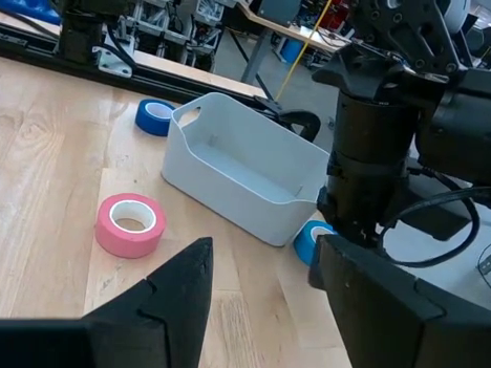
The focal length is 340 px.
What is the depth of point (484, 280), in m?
2.223
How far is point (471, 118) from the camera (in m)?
0.212
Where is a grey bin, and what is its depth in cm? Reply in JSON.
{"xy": [239, 163], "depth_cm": 50.4}
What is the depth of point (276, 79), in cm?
364.4
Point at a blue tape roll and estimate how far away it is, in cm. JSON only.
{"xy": [153, 114], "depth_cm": 47.2}
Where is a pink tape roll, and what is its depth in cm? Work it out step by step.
Location: (130, 244)
Opposite edges: (95, 225), (165, 225)
Size in pixels = 165 - 95 = 70 px
Physical size: about 6.1 cm
Depth = focal length * physical size / size in pixels = 340 * 6.1 / 70 = 29.6 cm
